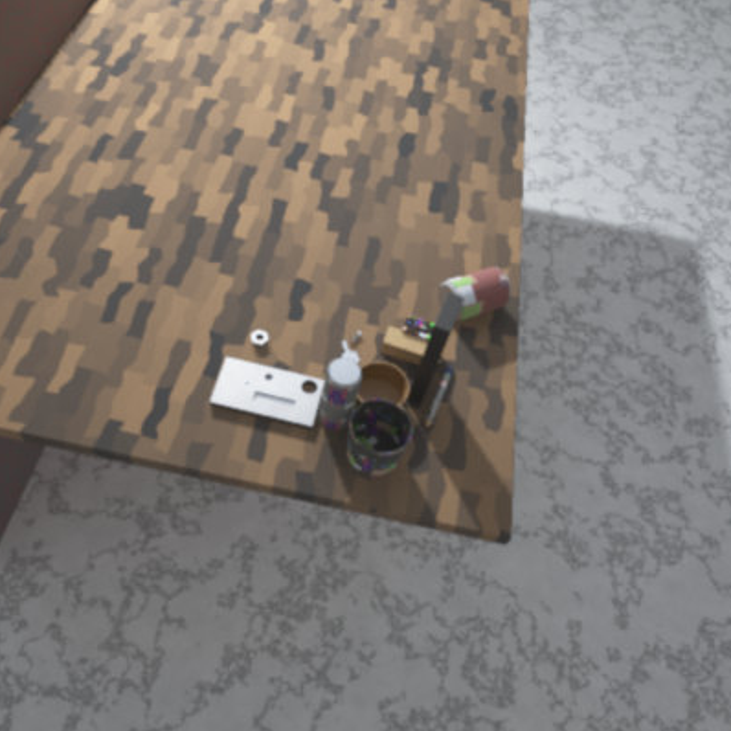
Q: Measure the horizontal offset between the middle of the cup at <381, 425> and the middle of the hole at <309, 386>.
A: approximately 14.8 centimetres
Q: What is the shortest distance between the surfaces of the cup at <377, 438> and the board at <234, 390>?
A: approximately 6.0 centimetres
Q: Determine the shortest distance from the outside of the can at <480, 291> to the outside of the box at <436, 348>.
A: approximately 11.0 centimetres
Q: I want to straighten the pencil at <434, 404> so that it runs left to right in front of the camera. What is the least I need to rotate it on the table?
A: approximately 68 degrees
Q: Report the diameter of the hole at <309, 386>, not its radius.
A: approximately 2.9 centimetres
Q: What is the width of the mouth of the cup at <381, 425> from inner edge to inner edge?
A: approximately 9.0 centimetres
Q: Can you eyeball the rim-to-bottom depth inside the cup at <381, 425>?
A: approximately 7.9 centimetres
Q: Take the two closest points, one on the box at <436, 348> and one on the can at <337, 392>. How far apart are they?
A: approximately 9.8 centimetres
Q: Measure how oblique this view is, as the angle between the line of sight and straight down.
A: approximately 35 degrees
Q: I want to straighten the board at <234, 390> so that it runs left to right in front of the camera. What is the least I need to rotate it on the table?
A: approximately 11 degrees
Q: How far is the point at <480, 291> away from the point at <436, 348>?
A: approximately 24.4 centimetres
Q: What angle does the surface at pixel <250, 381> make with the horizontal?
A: approximately 0 degrees
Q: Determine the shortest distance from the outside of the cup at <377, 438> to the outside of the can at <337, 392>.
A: approximately 1.3 centimetres
